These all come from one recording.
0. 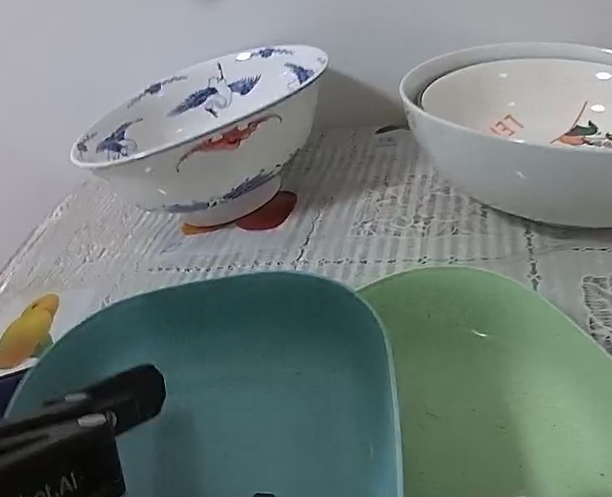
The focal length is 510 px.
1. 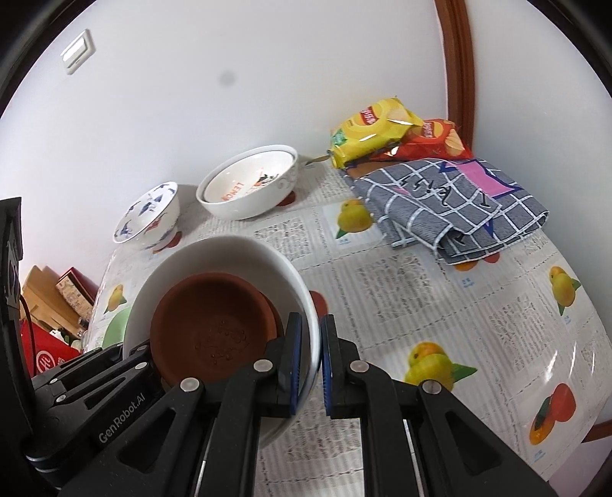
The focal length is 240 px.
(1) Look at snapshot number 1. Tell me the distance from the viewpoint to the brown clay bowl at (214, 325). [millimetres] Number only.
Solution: 129
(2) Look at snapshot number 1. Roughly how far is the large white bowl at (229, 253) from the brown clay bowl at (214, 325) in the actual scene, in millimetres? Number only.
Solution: 45
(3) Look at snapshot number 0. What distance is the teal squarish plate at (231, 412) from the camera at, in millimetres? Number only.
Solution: 168
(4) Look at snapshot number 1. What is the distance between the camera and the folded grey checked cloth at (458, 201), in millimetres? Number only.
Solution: 286
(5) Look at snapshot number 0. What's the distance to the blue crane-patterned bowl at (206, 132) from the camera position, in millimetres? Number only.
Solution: 263
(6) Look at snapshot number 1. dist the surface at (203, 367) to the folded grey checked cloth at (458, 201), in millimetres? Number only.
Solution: 354
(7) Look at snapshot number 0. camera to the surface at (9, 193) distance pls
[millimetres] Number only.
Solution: 564
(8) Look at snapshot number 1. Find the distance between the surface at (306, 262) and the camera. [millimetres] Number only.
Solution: 315
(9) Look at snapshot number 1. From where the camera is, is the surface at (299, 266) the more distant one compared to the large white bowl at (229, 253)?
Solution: Yes
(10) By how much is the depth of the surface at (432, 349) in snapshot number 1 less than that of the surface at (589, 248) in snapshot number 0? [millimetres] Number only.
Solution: 32
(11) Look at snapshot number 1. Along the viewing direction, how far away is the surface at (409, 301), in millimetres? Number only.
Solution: 246
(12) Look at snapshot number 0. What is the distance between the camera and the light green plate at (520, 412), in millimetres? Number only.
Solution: 168
